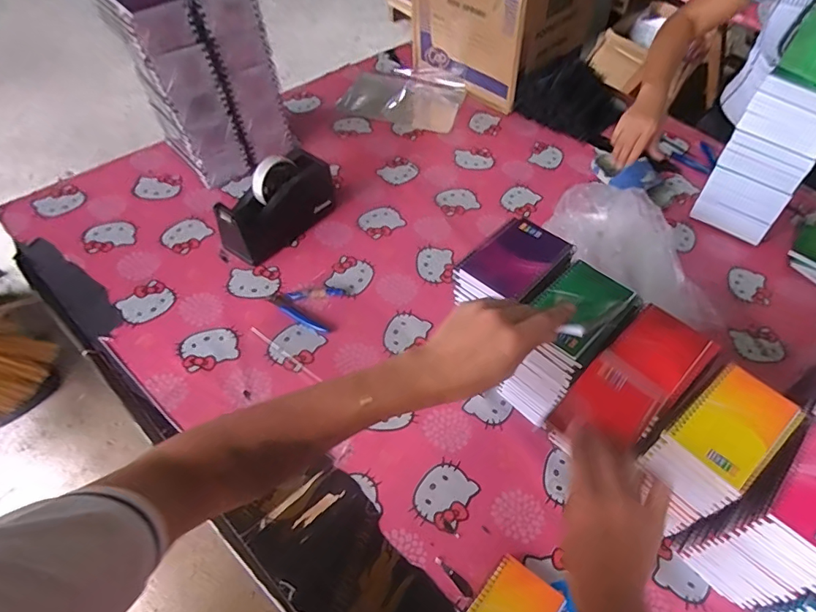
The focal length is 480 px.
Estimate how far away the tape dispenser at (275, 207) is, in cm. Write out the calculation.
Edge pixels: (223, 249), (328, 164)
True size across the view ~ 22.4 cm
Size in pixels = sqrt((328 - 223)**2 + (249 - 164)**2) = 135 px
Depth = focal length * true size / size in pixels = 480 * 22.4 / 135 = 79.6 cm
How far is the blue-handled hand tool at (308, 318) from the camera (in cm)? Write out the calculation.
Edge pixels: (272, 296), (350, 296)
True size across the view ~ 12.3 cm
Size in pixels = 350 - 272 = 78 px
Depth = focal length * true size / size in pixels = 480 * 12.3 / 78 = 75.7 cm
